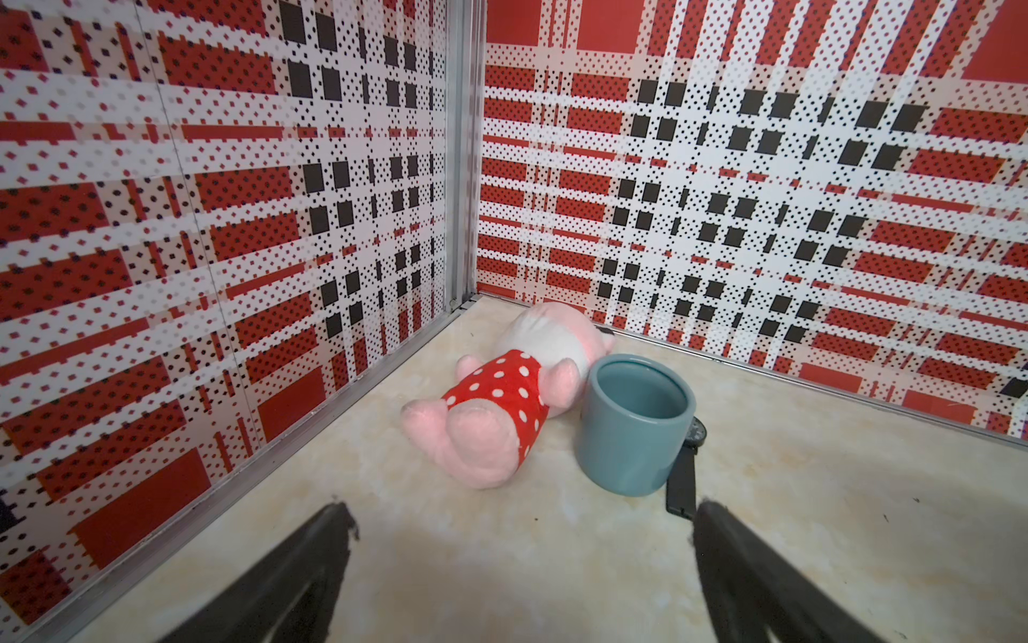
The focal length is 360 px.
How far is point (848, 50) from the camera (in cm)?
34.9
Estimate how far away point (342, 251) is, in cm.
36.1
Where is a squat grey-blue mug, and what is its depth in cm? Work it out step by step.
Position in the image: (615, 454)
Edge pixels: (582, 409), (682, 443)
Size in pixels = √((682 - 582)² + (443 - 409)²) = 106 px
Real size ≈ 7.1 cm
Depth = focal length · real size / size in pixels = 360 · 7.1 / 106 = 24.1 cm
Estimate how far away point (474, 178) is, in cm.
51.8
